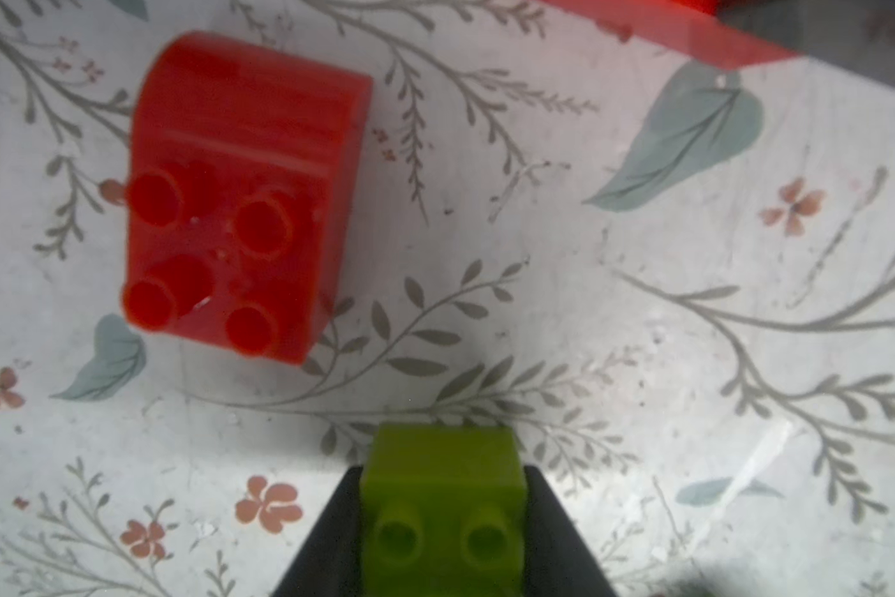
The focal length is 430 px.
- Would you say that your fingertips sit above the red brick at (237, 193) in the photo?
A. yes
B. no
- B.
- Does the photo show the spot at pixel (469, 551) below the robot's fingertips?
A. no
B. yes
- B.
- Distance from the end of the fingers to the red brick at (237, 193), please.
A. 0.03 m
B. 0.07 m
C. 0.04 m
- B.
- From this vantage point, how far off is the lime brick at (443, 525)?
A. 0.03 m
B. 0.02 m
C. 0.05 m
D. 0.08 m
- D.
